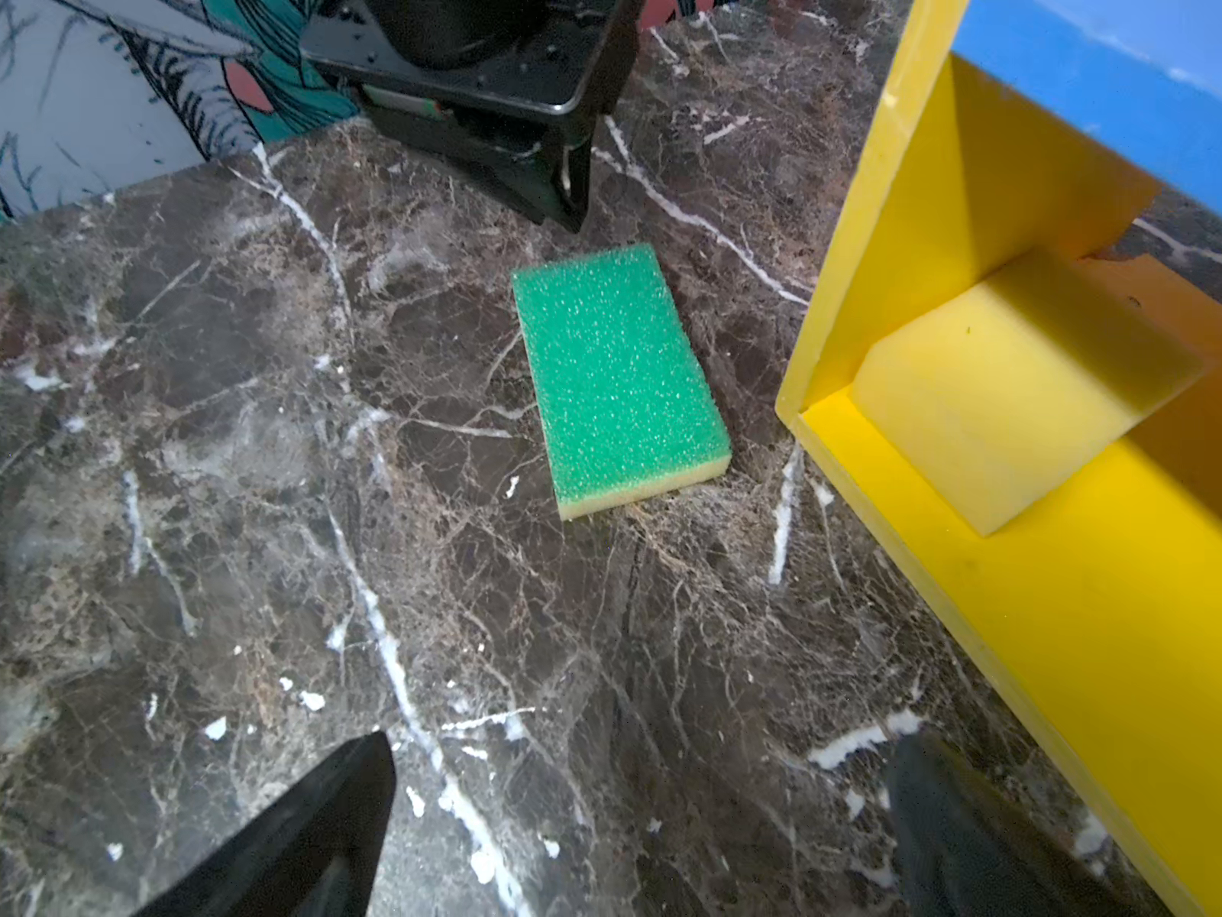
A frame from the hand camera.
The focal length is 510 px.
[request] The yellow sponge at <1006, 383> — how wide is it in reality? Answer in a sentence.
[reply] The width across the yellow sponge at <1006, 383> works out to 7.0 cm.
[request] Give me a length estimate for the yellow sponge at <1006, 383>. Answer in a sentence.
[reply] End to end, the yellow sponge at <1006, 383> spans about 9.9 cm.
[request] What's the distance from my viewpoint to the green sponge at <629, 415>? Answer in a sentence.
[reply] The estimated depth of the green sponge at <629, 415> from the camera is 20.5 cm.
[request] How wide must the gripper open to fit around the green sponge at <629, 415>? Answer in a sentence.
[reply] The physical width of the green sponge at <629, 415> comes out to 6.7 cm.
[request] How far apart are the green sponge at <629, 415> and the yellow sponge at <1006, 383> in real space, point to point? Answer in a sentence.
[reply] The direct distance between the green sponge at <629, 415> and the yellow sponge at <1006, 383> works out to 13.4 cm.
